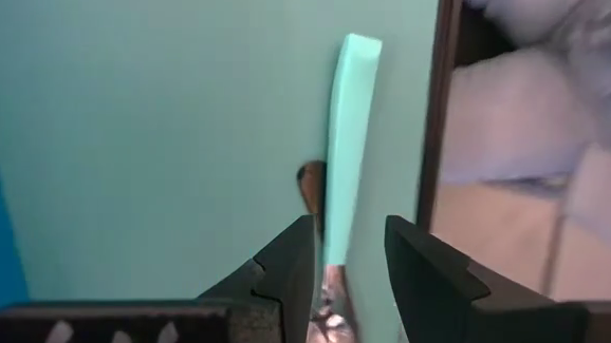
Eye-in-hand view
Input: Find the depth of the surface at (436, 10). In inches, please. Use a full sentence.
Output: The surface at (436, 10) sits 7.4 inches from the camera.
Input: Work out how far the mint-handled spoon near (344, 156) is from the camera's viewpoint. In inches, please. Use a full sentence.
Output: Looking through the camera, the mint-handled spoon near (344, 156) is about 6.6 inches away.
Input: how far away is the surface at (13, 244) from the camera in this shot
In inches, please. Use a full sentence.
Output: The surface at (13, 244) sits 5.0 inches from the camera.
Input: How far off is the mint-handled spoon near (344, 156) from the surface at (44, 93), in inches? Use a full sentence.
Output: The distance from the surface at (44, 93) to the mint-handled spoon near (344, 156) is 4.8 inches.
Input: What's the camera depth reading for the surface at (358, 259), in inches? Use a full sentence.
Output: The surface at (358, 259) lies at roughly 7.4 inches from the camera.
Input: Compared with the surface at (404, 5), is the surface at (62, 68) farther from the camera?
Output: No.
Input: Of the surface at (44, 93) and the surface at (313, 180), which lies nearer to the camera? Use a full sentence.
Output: Looking at the surface at (44, 93) and the surface at (313, 180), the camera sits closer to the surface at (44, 93).
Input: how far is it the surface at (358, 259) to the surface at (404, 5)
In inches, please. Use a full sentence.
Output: The vector from the surface at (358, 259) to the surface at (404, 5) has a length of 5.5 inches.
